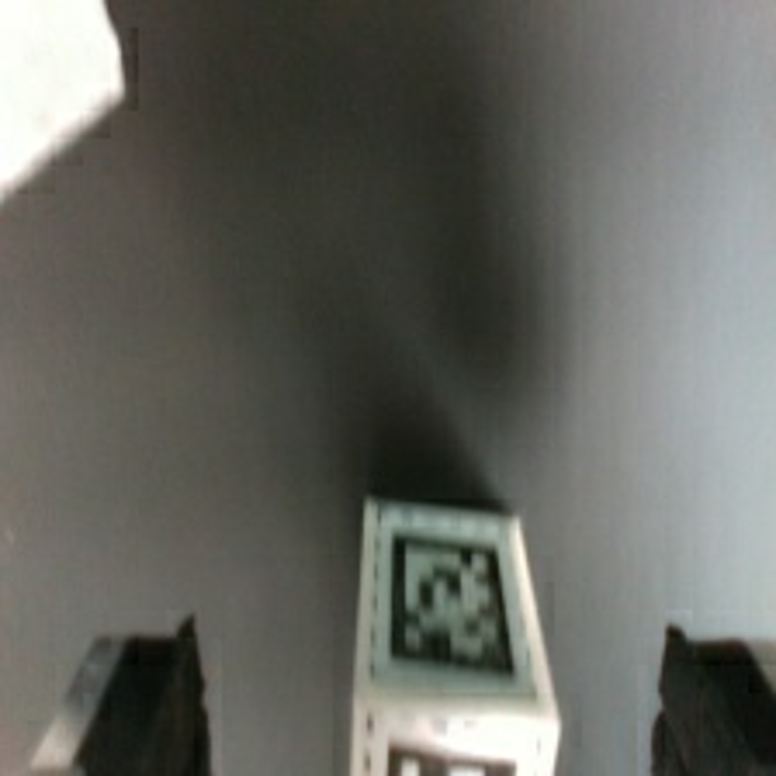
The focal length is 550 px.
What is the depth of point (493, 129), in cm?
9.0
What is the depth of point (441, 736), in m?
0.083
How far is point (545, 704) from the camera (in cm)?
8.4
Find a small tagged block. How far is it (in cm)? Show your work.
Location: (455, 677)
Opposite edges: (357, 636), (540, 645)
Apparent size = √((540 − 357)² + (645 − 636)²) = 183 px
Actual size ≈ 3.0 cm
Depth = focal length × actual size ÷ apparent size = 550 × 3.0 ÷ 183 = 9.0 cm
